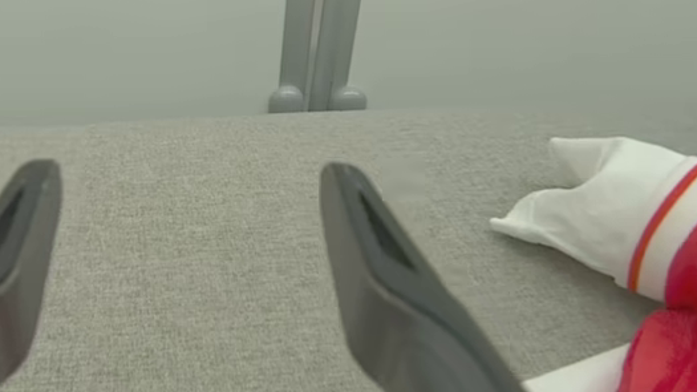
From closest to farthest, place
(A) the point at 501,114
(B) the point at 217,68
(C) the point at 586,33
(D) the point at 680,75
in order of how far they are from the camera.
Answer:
(A) the point at 501,114 < (B) the point at 217,68 < (C) the point at 586,33 < (D) the point at 680,75

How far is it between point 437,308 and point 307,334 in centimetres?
17.7

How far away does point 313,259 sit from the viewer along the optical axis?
28.7 cm

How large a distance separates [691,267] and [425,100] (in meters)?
0.534

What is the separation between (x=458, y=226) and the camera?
1.061 feet

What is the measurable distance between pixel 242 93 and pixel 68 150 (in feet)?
1.248

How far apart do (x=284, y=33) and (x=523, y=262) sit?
0.446m

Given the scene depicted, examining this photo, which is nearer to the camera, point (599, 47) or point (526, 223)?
point (526, 223)

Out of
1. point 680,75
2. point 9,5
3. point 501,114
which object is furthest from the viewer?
point 680,75

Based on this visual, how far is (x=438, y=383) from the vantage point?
0.075 m

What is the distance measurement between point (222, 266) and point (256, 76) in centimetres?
45.8

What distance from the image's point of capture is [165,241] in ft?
0.926

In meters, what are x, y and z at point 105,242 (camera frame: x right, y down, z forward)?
(-0.105, 0.021, 0.274)

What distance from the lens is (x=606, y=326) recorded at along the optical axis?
0.284m

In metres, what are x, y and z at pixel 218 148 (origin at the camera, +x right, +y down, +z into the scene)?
(-0.072, -0.028, 0.363)

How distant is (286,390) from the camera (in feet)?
0.755

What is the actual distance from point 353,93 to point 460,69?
11.9 cm

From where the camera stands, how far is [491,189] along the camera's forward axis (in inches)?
14.09

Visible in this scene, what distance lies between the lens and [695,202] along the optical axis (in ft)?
0.854

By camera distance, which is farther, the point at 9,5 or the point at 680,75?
the point at 680,75

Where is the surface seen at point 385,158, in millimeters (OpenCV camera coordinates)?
(20, -22, 375)

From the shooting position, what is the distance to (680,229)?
26.0 cm

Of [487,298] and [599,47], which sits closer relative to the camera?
[487,298]
